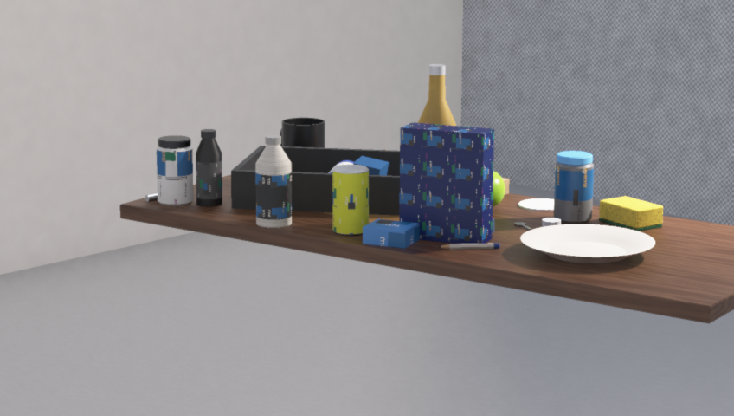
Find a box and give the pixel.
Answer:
(391,233)

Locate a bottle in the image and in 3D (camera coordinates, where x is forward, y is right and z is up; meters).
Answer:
[209,171], at (3.454, -0.307, 0.072)

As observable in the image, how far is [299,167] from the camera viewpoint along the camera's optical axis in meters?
3.674

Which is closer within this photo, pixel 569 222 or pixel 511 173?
pixel 569 222

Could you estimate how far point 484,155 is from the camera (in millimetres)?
3142

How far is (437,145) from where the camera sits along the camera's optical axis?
10.389 ft

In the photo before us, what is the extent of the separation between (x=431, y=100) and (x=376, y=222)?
0.253 m

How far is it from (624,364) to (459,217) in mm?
2092

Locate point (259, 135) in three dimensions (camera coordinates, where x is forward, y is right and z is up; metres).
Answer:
(6.846, -0.416, 0.279)

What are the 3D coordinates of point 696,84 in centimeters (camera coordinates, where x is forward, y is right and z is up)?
(682.3, 126.6, 47.4)

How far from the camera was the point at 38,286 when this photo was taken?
5931 millimetres

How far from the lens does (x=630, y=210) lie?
3291mm

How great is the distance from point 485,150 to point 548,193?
425.1 cm

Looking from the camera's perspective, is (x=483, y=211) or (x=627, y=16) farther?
(x=627, y=16)

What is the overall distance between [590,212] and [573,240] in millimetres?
172

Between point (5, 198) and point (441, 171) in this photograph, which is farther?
point (5, 198)

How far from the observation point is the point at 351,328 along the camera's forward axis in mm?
5473

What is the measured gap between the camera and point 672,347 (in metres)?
5.298

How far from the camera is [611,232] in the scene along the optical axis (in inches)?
126.33
